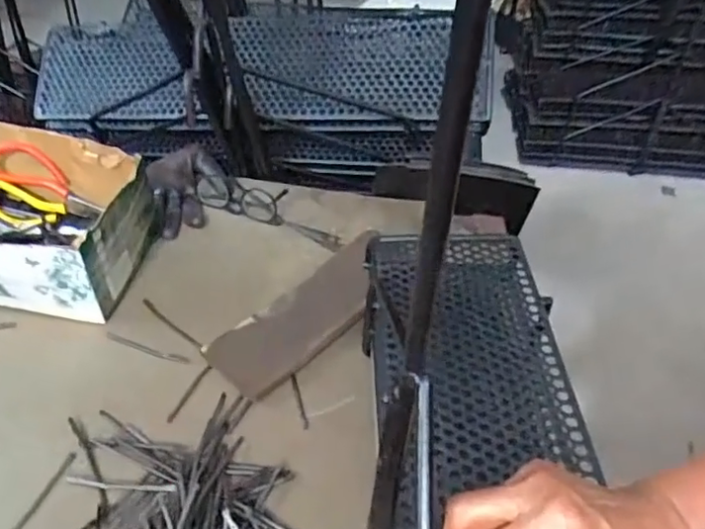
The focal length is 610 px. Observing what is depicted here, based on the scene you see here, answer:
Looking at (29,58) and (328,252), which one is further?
(29,58)

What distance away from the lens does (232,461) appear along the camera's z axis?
509 mm

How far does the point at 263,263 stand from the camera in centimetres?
70.6

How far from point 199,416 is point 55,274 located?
0.20 metres

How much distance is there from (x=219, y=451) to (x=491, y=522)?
0.823 ft

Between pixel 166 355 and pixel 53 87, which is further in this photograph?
pixel 53 87

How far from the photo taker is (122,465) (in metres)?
0.49

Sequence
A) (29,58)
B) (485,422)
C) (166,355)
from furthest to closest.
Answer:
(29,58) > (166,355) > (485,422)

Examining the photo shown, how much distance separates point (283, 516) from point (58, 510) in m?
0.18

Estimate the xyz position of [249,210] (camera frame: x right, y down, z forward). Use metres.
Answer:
(-0.131, -0.069, 0.764)

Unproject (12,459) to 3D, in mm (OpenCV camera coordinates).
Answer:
(-298, 171, 495)

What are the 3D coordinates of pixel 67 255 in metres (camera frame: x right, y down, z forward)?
(-0.272, -0.009, 0.553)

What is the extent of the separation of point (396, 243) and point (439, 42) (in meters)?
0.26

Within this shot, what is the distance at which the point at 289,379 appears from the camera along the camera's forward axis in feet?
1.87

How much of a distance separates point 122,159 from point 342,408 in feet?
1.21

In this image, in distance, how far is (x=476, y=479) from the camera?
422 mm

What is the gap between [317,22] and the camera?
0.78 meters

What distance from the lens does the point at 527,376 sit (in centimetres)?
49.4

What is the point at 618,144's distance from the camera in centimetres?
170.5

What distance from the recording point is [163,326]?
0.62 m

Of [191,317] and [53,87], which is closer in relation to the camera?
[191,317]

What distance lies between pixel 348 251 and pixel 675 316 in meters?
0.96

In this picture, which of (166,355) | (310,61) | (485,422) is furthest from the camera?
(310,61)
